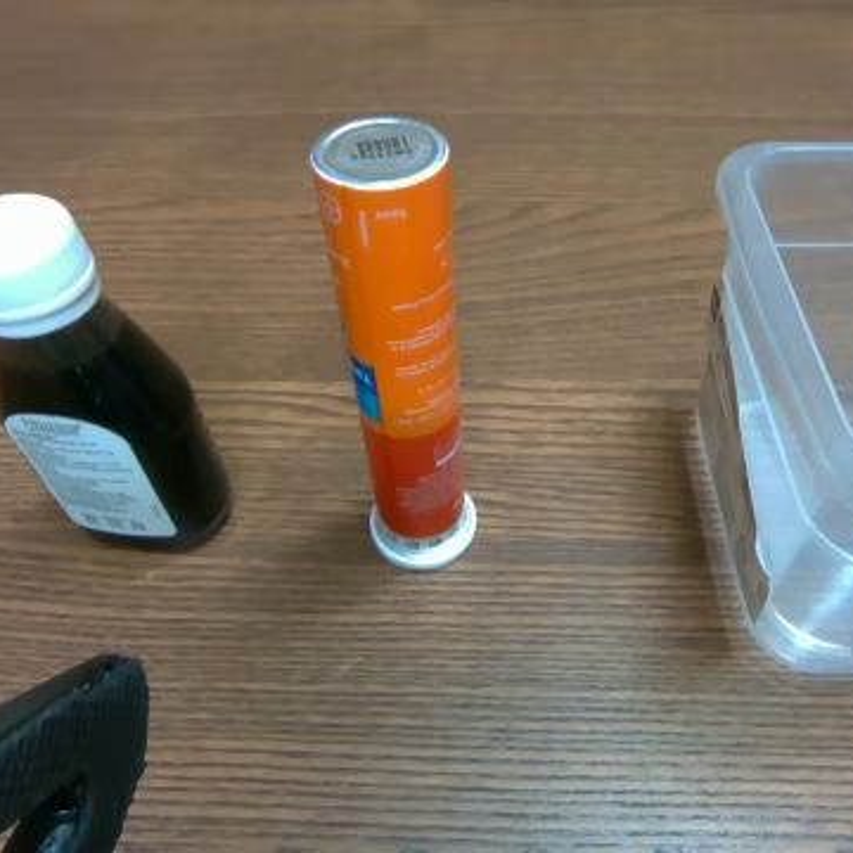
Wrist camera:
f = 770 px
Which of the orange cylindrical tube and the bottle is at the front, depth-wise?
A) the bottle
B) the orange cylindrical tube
B)
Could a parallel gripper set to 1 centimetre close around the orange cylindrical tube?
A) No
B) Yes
A)
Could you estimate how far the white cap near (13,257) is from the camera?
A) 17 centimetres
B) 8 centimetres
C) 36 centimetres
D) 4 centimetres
A)
